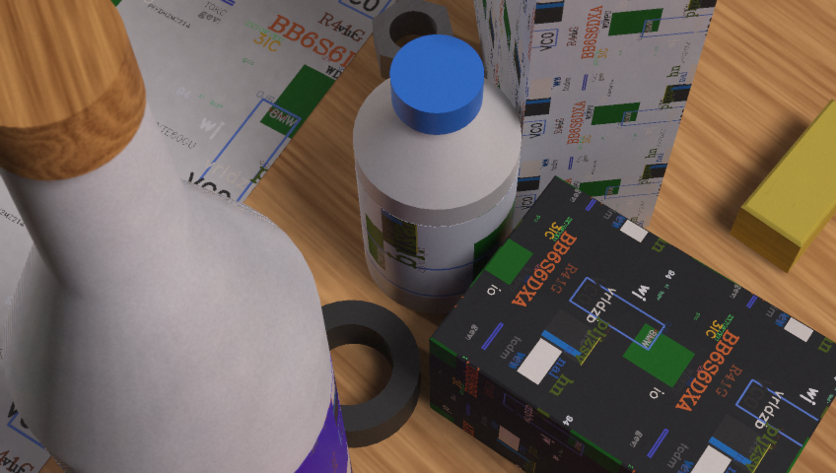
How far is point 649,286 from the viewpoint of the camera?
454 millimetres

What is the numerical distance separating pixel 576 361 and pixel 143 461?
182 mm

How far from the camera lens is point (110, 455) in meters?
0.299

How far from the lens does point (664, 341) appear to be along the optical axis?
0.445m

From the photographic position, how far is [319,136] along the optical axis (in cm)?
56.2

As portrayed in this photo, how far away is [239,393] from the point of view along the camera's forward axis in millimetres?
297

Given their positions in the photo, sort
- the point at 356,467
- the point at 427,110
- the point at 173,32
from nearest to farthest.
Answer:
the point at 427,110 < the point at 356,467 < the point at 173,32

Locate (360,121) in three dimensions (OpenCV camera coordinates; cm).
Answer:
(-2.0, -3.9, 46.0)

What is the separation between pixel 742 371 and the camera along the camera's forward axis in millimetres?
440

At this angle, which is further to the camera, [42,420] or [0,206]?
[0,206]

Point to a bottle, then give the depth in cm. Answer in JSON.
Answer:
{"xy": [435, 173], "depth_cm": 44.2}

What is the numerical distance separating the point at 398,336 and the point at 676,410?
4.48 inches

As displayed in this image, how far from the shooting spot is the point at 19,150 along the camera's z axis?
0.219 m

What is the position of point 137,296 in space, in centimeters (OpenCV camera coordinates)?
(-5.6, 1.2, 26.9)

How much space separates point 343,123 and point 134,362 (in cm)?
29.6

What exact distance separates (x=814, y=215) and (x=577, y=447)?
5.75 inches

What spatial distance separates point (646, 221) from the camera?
0.535 metres

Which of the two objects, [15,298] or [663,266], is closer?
[15,298]
